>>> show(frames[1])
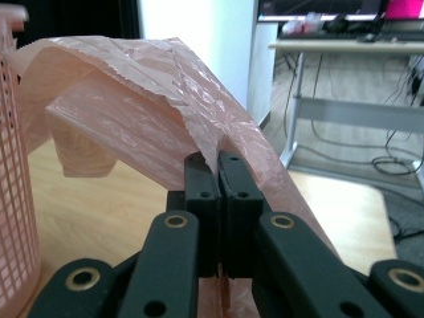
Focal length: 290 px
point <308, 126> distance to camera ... 8.1 ft
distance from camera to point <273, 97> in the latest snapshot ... 10.6 ft
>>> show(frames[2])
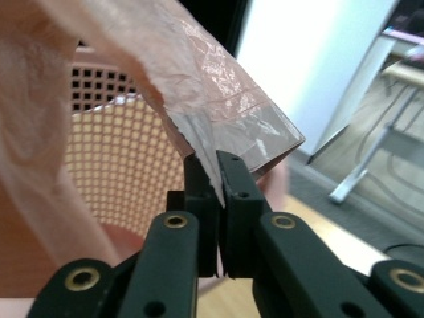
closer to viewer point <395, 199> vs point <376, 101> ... point <395, 199>
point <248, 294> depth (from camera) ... 1.3 ft
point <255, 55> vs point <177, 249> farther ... point <255, 55>
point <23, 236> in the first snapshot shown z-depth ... 0.8 ft
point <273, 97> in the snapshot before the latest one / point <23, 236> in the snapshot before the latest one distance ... 10.5 ft
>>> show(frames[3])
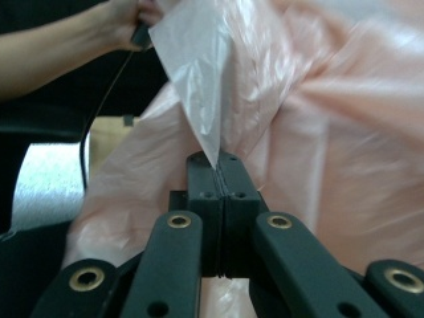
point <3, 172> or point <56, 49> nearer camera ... point <56, 49>
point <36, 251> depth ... 1.3 ft
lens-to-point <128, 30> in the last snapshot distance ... 1.1 ft
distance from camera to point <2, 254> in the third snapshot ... 1.2 ft
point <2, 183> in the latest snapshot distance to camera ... 1.4 ft
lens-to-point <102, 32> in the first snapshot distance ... 4.6 ft
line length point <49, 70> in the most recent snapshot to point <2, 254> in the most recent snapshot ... 0.9 ft
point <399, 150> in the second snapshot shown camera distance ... 5.7 ft
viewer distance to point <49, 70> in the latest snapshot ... 1.2 ft
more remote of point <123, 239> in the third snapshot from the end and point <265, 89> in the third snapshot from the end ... point <265, 89> in the third snapshot from the end
